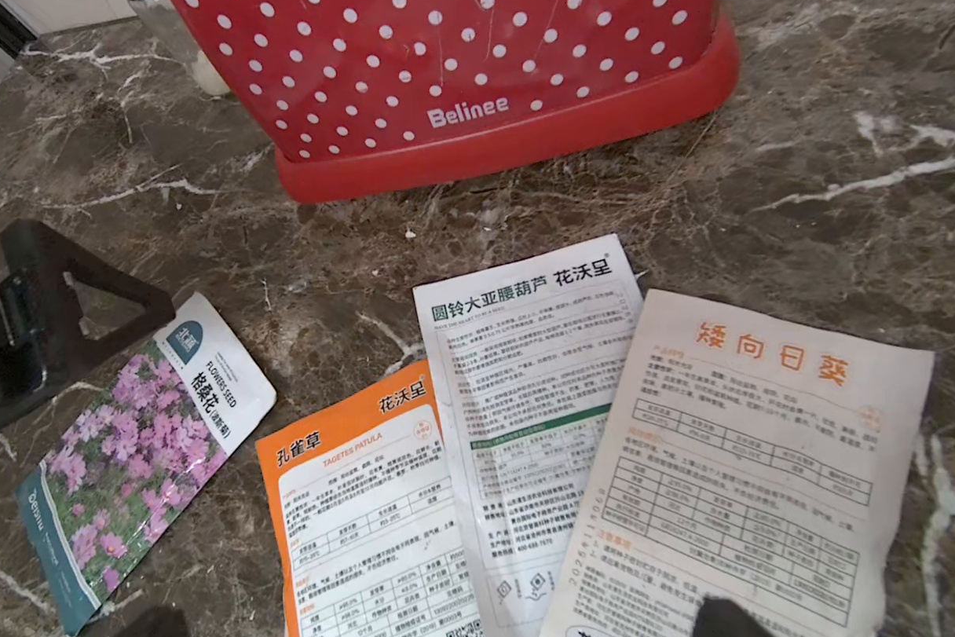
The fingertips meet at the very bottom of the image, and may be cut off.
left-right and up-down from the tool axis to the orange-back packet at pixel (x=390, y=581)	Left by 24 mm, down by 115 mm.
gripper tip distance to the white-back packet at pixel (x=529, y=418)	166 mm.
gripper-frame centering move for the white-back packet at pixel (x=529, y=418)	Right by 42 mm, down by 61 mm.
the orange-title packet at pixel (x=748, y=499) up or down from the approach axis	Down.
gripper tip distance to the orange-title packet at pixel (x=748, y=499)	171 mm.
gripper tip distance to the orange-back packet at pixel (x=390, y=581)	158 mm.
